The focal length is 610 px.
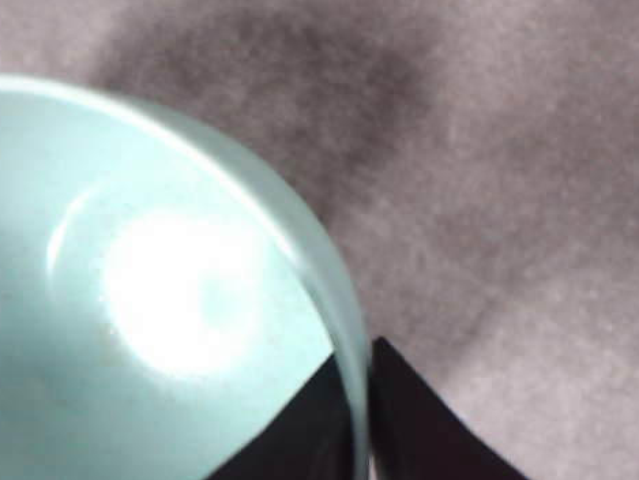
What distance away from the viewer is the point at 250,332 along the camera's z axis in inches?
6.00

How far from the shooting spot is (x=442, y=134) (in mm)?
142

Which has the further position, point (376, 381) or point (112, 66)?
point (112, 66)

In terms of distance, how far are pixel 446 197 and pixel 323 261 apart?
5.3 centimetres

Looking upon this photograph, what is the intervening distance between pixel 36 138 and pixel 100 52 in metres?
0.04

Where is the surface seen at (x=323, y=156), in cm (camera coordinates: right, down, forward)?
(0.1, -2.1, 15.1)

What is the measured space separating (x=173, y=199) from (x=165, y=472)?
0.06 meters

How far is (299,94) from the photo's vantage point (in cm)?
14.8

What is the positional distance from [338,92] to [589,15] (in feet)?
0.19

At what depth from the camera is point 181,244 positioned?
150mm

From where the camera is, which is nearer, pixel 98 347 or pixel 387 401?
pixel 387 401

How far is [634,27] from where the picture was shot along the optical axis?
12.6cm

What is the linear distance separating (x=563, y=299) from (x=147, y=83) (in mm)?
116

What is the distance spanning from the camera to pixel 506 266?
14.7 cm

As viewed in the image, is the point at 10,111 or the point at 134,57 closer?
the point at 10,111

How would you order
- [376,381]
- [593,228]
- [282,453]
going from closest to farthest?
[282,453]
[376,381]
[593,228]

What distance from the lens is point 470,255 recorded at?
14.8 centimetres

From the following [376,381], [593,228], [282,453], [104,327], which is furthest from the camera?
[104,327]

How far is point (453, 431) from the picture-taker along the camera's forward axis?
3.38 inches

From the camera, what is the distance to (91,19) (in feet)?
0.51

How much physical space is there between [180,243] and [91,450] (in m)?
0.05

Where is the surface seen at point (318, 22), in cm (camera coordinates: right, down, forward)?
(0.0, -5.1, 14.2)

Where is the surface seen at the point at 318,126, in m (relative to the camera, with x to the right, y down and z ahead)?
(0.000, -0.028, 0.149)
